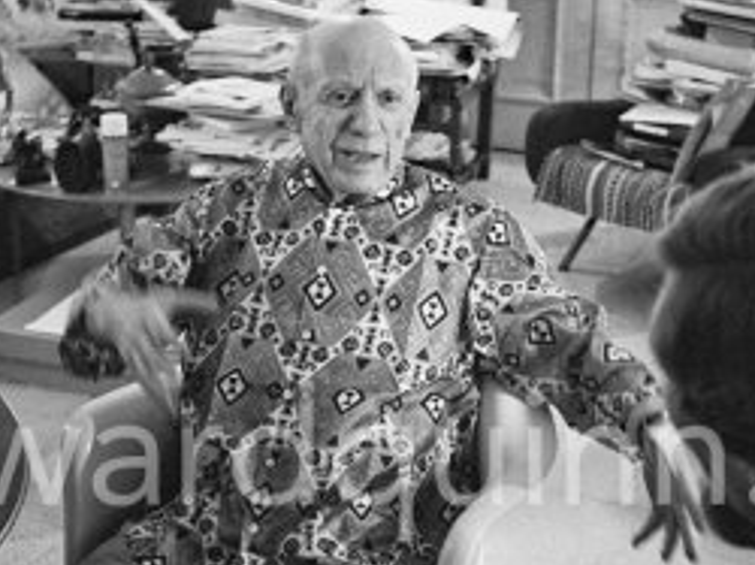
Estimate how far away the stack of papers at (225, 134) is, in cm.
414.5
